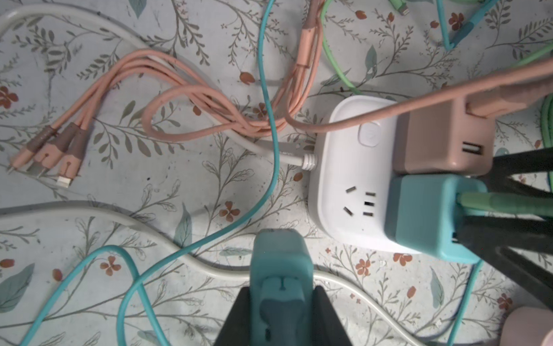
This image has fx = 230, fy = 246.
Seen from the camera, the spot at pixel (134, 241) lies at a depth of 16.2 cm.
The distance between the camera and the spot at pixel (250, 87) comes out to 17.6 cm.
The spot at pixel (114, 178) and the spot at pixel (53, 202) sit about 4.1 cm from each other.
The spot at pixel (212, 19) and the spot at pixel (134, 241) sit about 16.4 cm from each other.
Relative to the camera, the spot at pixel (53, 202) sits at a depth of 15.7 cm.
From the look of it, the spot at pixel (114, 178) is 16.2 cm from the camera.
The spot at pixel (363, 341) and the spot at pixel (511, 133) sit about 21.8 cm from each other.
